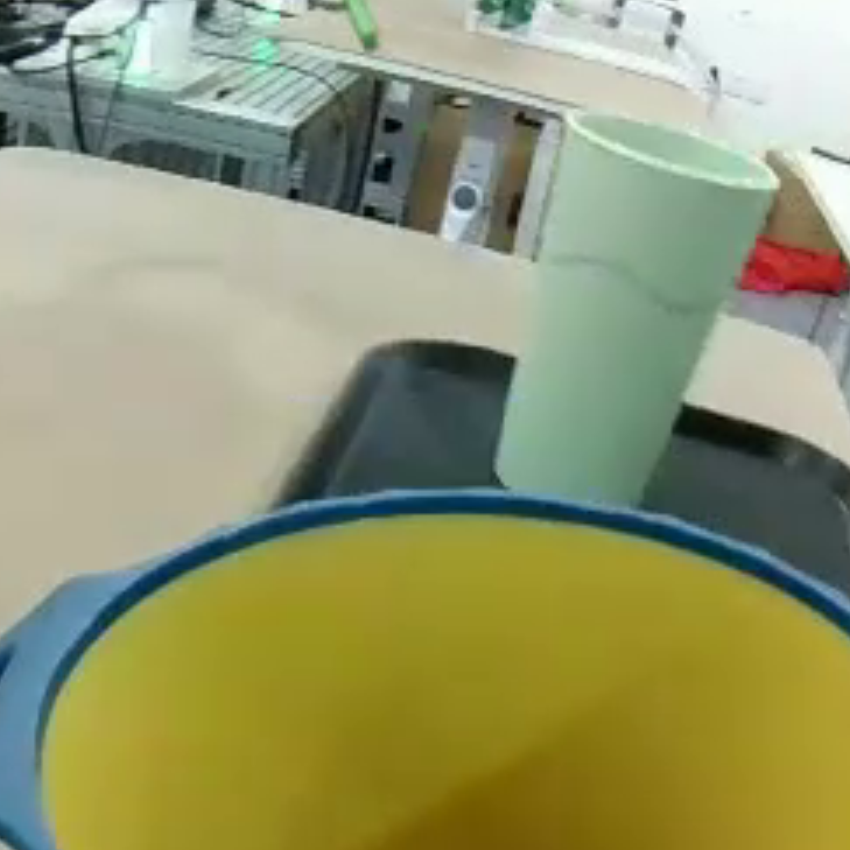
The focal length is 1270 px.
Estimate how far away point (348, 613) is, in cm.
12.1
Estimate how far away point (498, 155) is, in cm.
158.2
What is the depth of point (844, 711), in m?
0.11
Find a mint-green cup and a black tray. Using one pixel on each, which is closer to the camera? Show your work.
Mint-green cup: pixel (652, 215), depth ~ 45.5 cm
Black tray: pixel (414, 425), depth ~ 58.1 cm
Comparison: 45.5 < 58.1
Answer: mint-green cup
